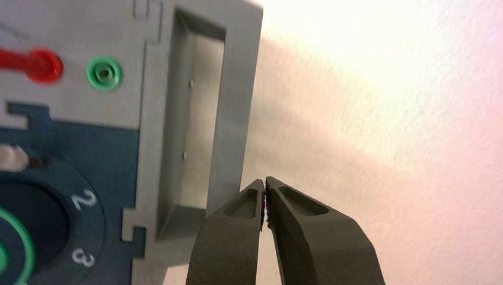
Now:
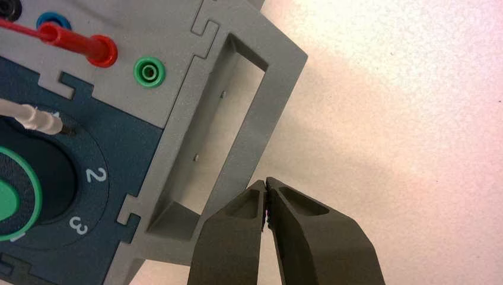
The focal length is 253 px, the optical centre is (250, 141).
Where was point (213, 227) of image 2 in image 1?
on the gripper
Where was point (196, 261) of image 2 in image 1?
on the gripper
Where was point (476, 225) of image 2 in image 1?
hidden
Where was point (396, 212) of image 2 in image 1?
hidden
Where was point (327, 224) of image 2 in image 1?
on the gripper
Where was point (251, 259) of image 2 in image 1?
on the gripper
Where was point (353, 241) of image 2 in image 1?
on the gripper
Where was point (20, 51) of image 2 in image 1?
out of view
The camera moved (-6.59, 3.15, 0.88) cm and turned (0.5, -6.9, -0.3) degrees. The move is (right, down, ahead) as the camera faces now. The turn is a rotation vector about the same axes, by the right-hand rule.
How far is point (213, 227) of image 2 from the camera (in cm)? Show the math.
In image 1: it moves with the camera, so can't triangulate
Estimated depth ≈ 8.0 cm
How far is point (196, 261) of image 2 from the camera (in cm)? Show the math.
In image 1: it moves with the camera, so can't triangulate
Estimated depth ≈ 7.0 cm
